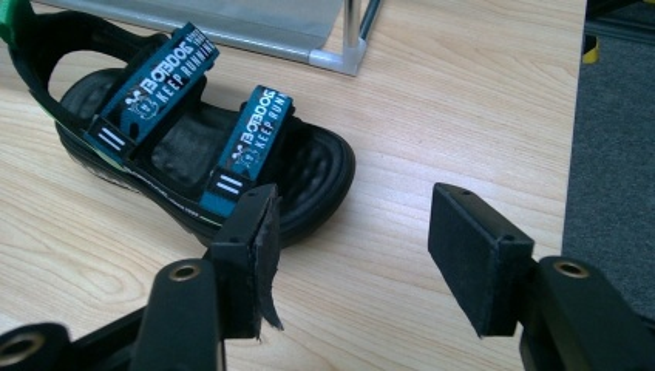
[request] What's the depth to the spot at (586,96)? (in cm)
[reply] 100.9 centimeters.
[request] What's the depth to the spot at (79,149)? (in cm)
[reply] 19.4 centimeters.
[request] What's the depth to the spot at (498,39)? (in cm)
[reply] 25.1 centimeters.
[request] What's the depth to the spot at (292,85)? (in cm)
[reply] 24.3 centimeters.
